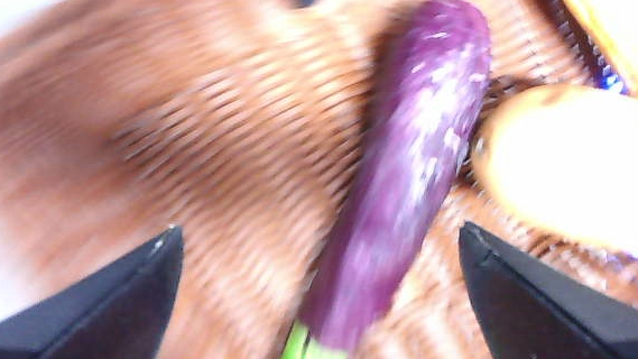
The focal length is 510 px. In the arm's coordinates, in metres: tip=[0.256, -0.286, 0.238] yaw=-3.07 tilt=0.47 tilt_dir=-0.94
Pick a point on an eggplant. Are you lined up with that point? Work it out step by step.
Eggplant: pixel (409, 169)
Where the gripper would land: (358, 217)
Error right in the picture ≈ 0.018 m
Error up in the picture ≈ 0.017 m
Picture right, in the arm's axes = (cos(yaw), sin(yaw)) = (cos(-3.07), sin(-3.07)) = (-0.997, -0.072)
Picture up, in the arm's axes = (-sin(yaw), cos(yaw)) = (0.072, -0.997)
Move = error right × picture right + error up × picture up = 0.018 × (-0.997, -0.072) + 0.017 × (0.072, -0.997) = (-0.017, -0.018) m
New position = tip + move = (0.256, -0.286) + (-0.017, -0.018) = (0.239, -0.304) m
Length of the move = √((-0.017)² + (-0.018)²) = 0.025 m
Lined up (within 0.02 m)? 0.025 ≥ 0.02, so no
